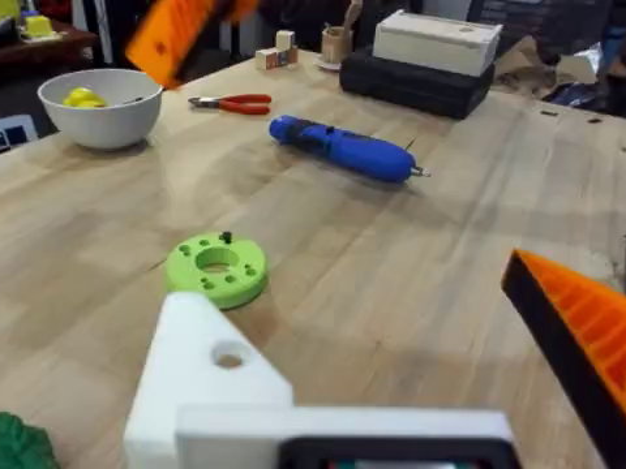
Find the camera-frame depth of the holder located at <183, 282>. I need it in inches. 15.3
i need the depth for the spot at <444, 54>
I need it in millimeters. 793
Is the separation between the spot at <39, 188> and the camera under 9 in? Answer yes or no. no
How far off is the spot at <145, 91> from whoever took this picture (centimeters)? 64.6
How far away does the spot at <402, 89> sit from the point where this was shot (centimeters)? 80.7
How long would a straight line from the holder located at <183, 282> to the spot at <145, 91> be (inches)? 14.6
